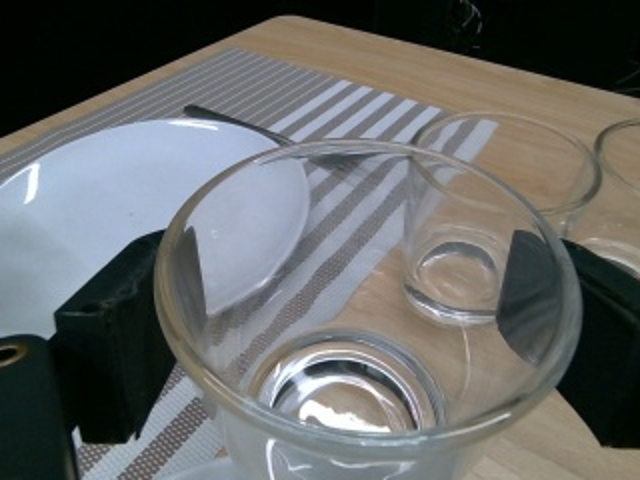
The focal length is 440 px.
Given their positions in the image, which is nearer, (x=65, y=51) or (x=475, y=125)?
(x=475, y=125)

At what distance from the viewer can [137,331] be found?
0.072 meters

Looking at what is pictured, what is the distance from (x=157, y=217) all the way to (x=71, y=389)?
0.218m

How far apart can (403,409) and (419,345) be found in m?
0.019

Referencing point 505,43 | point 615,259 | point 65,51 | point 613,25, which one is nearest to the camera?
point 615,259

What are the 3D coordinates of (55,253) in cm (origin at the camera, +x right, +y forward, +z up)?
(-15.6, 25.2, -0.8)

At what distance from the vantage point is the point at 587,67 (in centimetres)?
141.2

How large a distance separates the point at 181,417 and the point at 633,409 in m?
0.168

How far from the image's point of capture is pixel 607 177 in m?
0.165

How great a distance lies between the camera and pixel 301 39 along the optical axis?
49.1cm

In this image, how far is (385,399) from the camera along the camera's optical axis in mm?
128

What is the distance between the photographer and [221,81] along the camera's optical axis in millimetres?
418

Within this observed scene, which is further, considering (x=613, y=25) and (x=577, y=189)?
(x=613, y=25)

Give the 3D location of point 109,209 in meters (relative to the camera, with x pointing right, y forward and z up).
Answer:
(-0.137, 0.278, 0.020)

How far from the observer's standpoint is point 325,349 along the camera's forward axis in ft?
0.463

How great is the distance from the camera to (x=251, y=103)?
1.267ft
